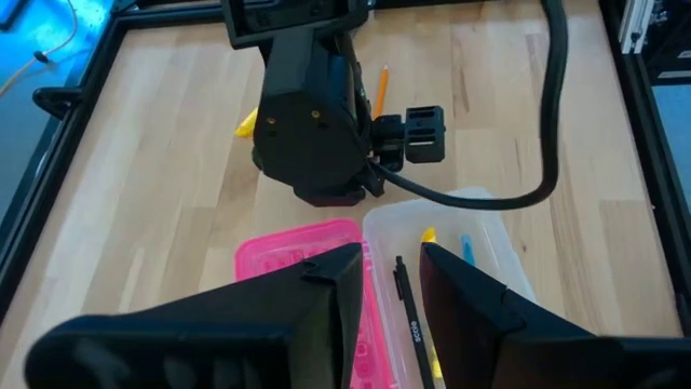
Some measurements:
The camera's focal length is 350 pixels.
Prompt: need to line up on the black pen at [409, 314], how much each way
Reply in plain English.
Response: Go 4.7 cm to the right and 16.1 cm down.

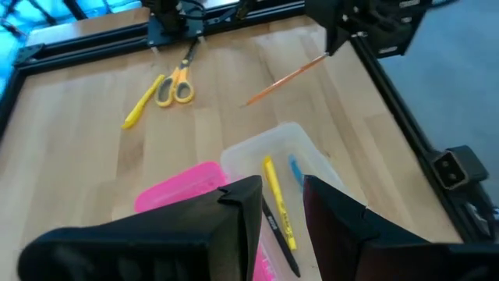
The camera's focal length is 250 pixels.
Prompt: need to line up on the yellow pen at [278, 200], how much each way
Reply in plain English.
Response: Go 2.6 cm to the right and 13.9 cm down.

